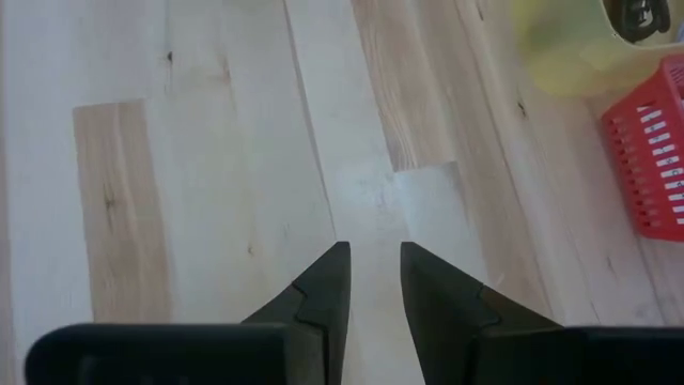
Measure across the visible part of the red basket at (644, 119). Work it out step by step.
True size ≈ 9.6 cm
Opposite edges: (642, 83), (642, 234)
Apparent size = 234 − 83 = 151 px
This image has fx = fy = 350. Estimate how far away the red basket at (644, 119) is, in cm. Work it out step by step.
Depth = focal length × true size / apparent size = 350 × 9.6 / 151 = 22.3 cm
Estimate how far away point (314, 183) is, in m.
0.21
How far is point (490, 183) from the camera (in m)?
0.23
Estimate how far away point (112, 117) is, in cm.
19.9
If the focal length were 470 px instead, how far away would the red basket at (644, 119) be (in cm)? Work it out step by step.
Depth = focal length × true size / apparent size = 470 × 9.6 / 151 = 29.9 cm
